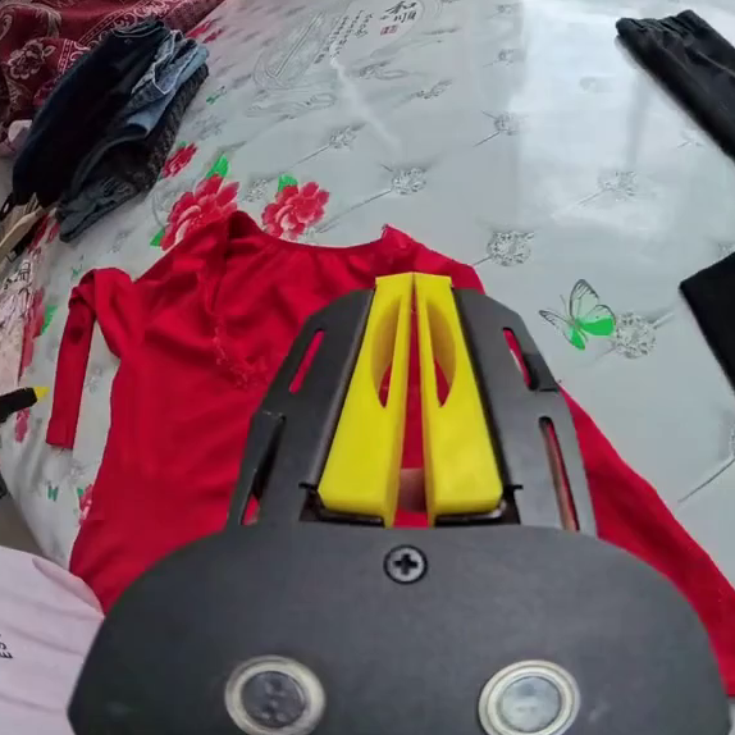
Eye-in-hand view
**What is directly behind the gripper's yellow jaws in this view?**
A red garment spread out on the table covering is behind the jaws.

**How far away does the red long sleeve located at 199,377 sit from the point where this was shot?**
12.2 inches

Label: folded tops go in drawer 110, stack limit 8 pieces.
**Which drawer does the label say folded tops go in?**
Drawer 110

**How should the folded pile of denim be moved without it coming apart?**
Support the pile from underneath and keep it level so the folded layers don't slide off.

**Where along the depth axis is point 217,12, counting from the camera?**
28.8 inches

**Of point 154,182 and point 616,229, which is a longer way from the camera?**
Point 154,182

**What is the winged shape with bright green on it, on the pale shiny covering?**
It is a butterfly printed on the covering.

